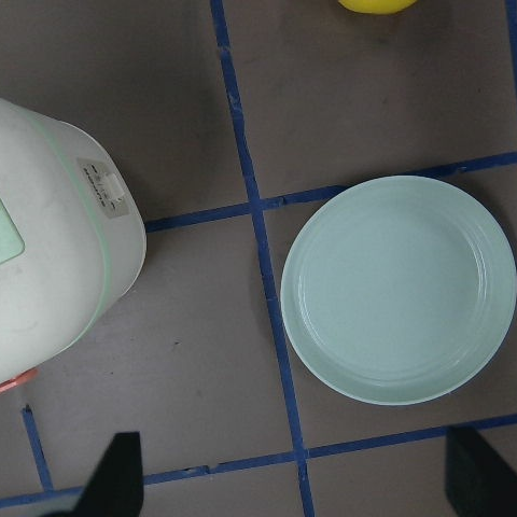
The true width of the green plate is 205 mm.
In camera coordinates, the green plate has a depth of 441 mm.
